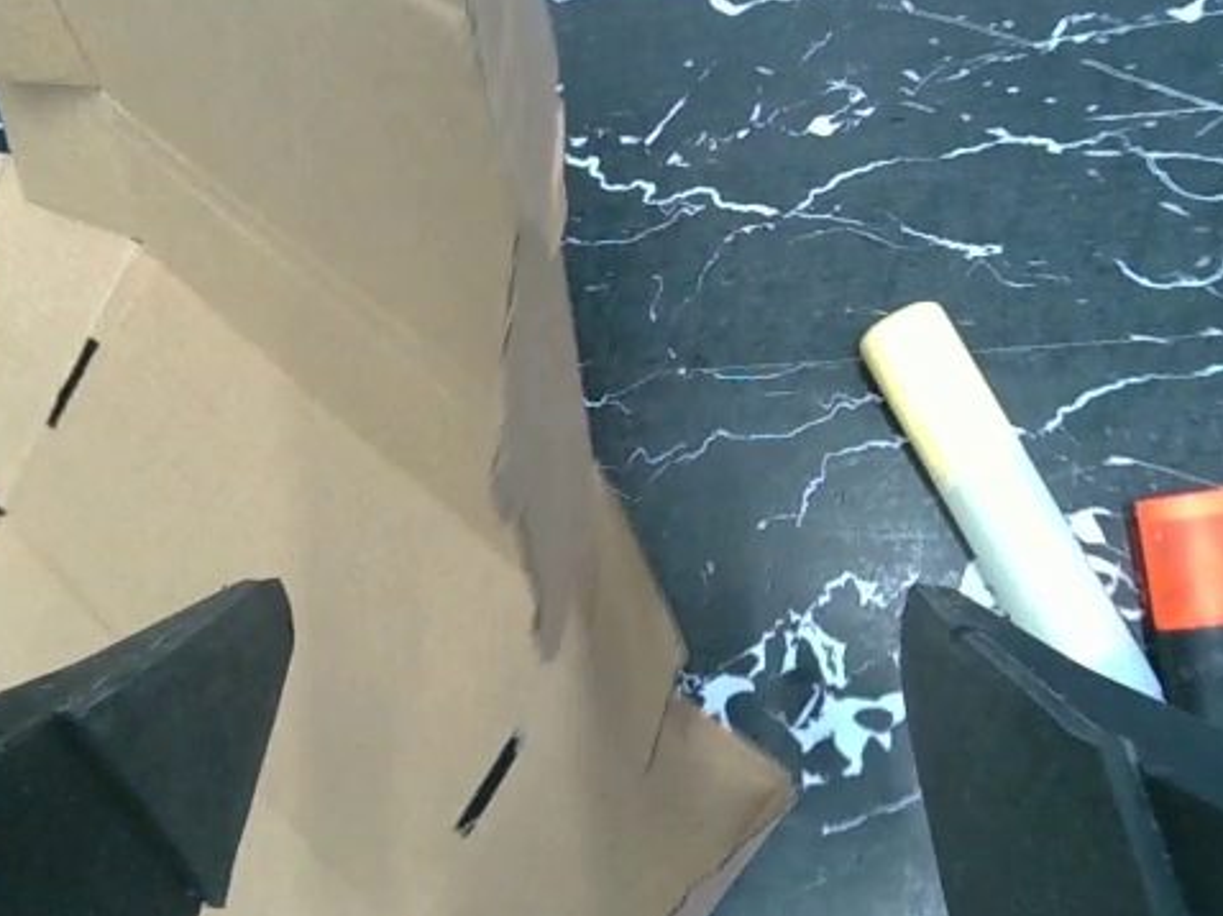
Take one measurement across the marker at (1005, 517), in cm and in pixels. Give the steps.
Real span ≈ 2.3 cm
Edge pixels: (969, 538), (1051, 491)
Apparent span = sqrt((1051 - 969)^2 + (538 - 491)^2) = 95 px
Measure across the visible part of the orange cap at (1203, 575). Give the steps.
Real span ≈ 3.3 cm
Edge pixels: (1193, 491), (1210, 626)
Apparent span = sqrt((1210 - 1193)^2 + (626 - 491)^2) = 136 px
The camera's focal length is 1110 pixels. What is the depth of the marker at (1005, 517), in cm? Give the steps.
Depth = focal length * real span / apparent span = 1110 * 2.3 / 95 = 26.9 cm
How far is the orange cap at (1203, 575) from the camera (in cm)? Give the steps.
Depth = focal length * real span / apparent span = 1110 * 3.3 / 136 = 26.9 cm
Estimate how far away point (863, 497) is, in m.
0.296
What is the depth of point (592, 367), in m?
0.310
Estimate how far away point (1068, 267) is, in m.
0.298
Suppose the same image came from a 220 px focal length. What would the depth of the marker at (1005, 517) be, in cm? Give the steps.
Depth = focal length * real span / apparent span = 220 * 2.3 / 95 = 5.3 cm
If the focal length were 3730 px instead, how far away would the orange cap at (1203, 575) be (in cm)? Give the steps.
Depth = focal length * real span / apparent span = 3730 * 3.3 / 136 = 90.5 cm
